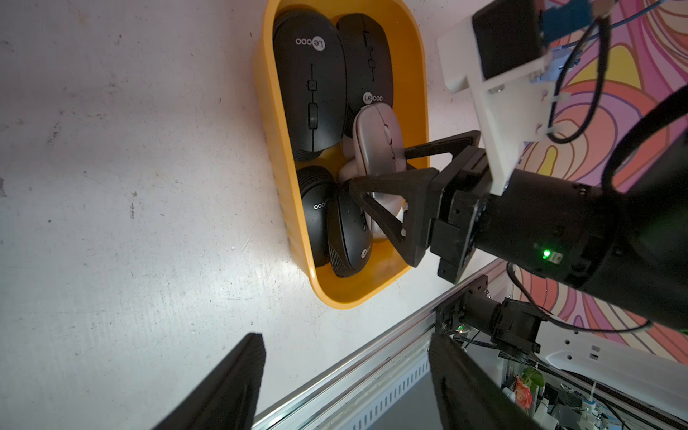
[request] left/right distance from the fingertips to the black mouse at [306, 43]
I need it in millimeters.
[reply] Left by 26 millimeters.
[request] left/right distance from the fingertips to the storage box at [378, 271]
I need it in millimeters.
[reply] Right by 37 millimeters.
[request] What forward distance along the tool axis separates the fingertips from the black mouse at [306, 43] (millimeters)?
[reply] About 139 millimeters.
[request] What is the projected distance from the fingertips to the storage box at [378, 271] along the approach direction (millimeters)?
[reply] About 142 millimeters.
